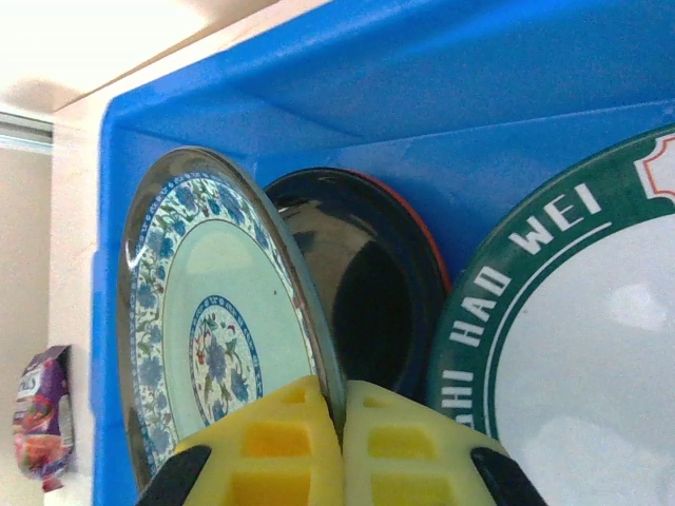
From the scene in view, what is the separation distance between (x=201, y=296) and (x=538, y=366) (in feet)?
0.407

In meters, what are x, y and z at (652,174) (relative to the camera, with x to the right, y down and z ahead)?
(0.091, -0.023, 0.118)

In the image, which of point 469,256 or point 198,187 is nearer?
point 198,187

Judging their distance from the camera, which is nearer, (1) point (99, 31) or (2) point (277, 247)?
(2) point (277, 247)

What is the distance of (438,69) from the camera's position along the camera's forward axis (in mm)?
122

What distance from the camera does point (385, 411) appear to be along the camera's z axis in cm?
7.4

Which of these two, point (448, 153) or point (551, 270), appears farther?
point (448, 153)

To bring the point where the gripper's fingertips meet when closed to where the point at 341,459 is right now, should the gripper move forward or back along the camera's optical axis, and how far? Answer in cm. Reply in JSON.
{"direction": "back", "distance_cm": 3.3}

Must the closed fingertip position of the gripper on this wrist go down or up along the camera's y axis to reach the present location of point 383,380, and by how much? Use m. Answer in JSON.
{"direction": "down", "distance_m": 0.021}

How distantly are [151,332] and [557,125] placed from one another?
0.187 meters

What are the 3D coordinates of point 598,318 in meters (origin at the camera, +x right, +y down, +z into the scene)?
(0.085, 0.021, 0.133)

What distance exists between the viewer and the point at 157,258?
0.554 feet

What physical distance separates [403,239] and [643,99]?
95mm

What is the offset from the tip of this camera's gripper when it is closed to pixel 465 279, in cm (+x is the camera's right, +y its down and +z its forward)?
(4.5, -2.4, 5.5)

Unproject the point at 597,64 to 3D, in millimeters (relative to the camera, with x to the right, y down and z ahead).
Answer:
(73, -52, 114)

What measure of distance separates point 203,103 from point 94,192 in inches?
14.00

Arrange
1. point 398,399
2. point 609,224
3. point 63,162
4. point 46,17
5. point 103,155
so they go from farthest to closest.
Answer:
point 63,162, point 46,17, point 103,155, point 609,224, point 398,399

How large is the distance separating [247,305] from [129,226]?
0.074 m

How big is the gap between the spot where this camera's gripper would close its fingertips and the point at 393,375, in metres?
0.085

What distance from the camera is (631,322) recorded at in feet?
0.420

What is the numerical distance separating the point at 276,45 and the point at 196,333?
107 mm

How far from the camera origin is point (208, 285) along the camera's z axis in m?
0.150

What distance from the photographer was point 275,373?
0.125 metres

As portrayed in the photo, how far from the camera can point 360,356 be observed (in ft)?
0.615

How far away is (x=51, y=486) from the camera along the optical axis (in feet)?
1.527

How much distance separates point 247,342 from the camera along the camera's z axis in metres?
0.136

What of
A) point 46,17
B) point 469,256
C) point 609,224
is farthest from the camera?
point 46,17
